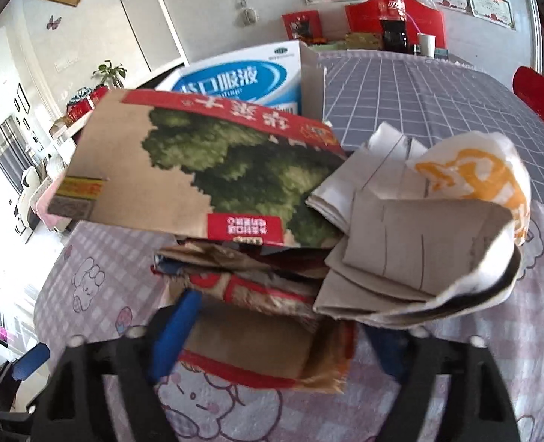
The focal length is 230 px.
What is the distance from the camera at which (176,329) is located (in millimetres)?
79

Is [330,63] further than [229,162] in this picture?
Yes

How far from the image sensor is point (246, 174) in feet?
0.33

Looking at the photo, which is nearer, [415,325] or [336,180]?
[415,325]

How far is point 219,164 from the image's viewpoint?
3.80 inches

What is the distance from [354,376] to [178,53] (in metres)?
1.67

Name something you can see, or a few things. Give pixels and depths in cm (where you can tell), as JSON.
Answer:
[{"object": "white cup", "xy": [427, 44]}, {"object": "red-and-brown bag", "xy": [251, 345]}, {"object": "white wrapper", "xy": [461, 206]}, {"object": "carton", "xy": [244, 78], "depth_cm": 15.7}]

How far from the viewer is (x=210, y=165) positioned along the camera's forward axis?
0.10m

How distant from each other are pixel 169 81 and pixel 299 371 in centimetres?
19.3

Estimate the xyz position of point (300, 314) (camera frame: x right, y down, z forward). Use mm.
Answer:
(11, 38, 88)

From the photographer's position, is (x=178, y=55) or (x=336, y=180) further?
(x=178, y=55)

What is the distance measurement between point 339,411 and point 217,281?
0.09 metres

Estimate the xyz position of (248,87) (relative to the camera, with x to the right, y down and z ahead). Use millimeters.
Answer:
(-19, -108, 165)

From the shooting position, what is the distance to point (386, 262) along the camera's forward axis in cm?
8.4

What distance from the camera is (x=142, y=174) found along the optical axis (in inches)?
3.23

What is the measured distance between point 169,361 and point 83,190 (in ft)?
0.25

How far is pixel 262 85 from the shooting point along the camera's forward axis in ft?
0.54

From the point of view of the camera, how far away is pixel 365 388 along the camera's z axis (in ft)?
0.28
